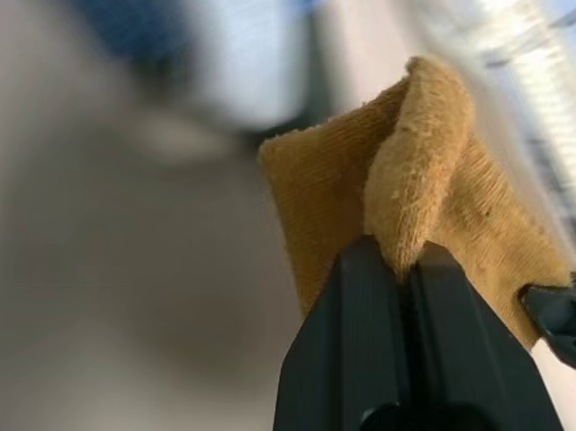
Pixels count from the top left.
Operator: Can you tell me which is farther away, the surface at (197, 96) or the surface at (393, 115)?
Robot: the surface at (197, 96)
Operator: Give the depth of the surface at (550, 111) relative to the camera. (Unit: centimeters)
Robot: 50.8 cm
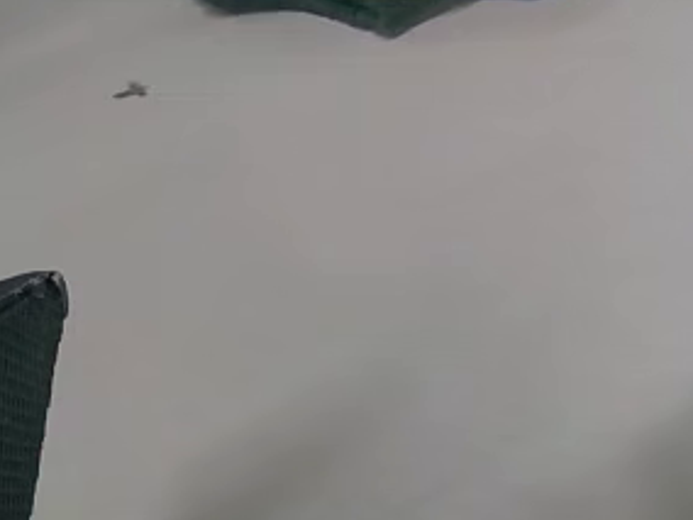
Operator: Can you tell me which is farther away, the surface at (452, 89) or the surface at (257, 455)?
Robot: the surface at (452, 89)
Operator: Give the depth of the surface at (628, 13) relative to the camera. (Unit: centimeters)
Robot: 25.6 cm
